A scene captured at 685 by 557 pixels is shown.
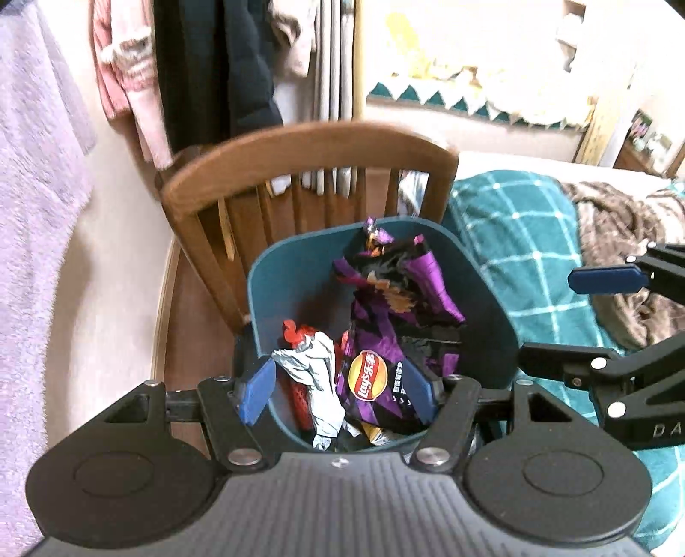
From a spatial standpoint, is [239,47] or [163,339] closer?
[239,47]

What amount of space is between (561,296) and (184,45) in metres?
0.944

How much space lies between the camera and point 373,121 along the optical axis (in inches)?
16.27

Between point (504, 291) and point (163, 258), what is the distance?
113.6 cm

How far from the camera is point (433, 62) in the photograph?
1167 mm

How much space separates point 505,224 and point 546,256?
96 mm

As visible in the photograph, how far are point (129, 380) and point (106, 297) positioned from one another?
0.791 ft

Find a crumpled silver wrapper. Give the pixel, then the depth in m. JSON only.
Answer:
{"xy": [316, 368], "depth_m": 0.309}

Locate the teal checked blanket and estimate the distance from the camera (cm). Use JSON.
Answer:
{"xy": [514, 222], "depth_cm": 51.9}

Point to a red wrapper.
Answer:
(296, 334)

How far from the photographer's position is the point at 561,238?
0.494 meters

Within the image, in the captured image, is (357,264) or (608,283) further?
(357,264)

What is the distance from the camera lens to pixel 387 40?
1.183 m

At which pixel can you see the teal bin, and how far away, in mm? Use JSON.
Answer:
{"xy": [274, 274], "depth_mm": 326}

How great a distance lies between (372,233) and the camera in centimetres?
31.1

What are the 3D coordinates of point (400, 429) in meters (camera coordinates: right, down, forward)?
(0.063, 0.149, 0.301)

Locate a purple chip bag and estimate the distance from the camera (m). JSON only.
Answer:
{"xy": [398, 296], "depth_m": 0.301}

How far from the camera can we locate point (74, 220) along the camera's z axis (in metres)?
0.354

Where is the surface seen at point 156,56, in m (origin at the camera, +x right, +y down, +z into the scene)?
(-0.482, -0.599, 0.576)

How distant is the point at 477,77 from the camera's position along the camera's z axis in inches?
45.96

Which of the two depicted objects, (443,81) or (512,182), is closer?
(512,182)

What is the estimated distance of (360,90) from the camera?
1.063 meters
